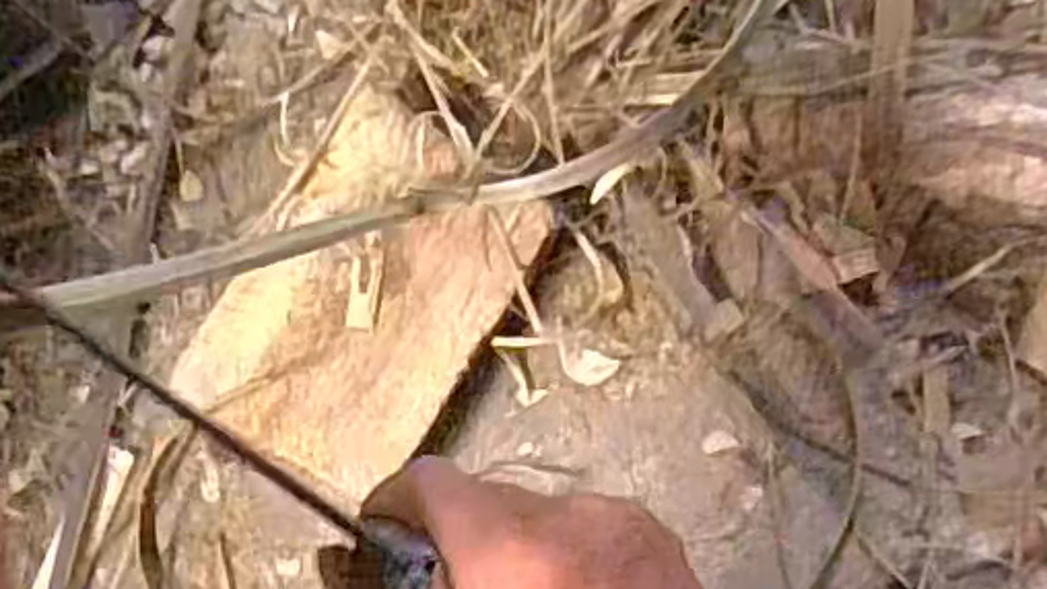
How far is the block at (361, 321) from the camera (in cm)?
54.9
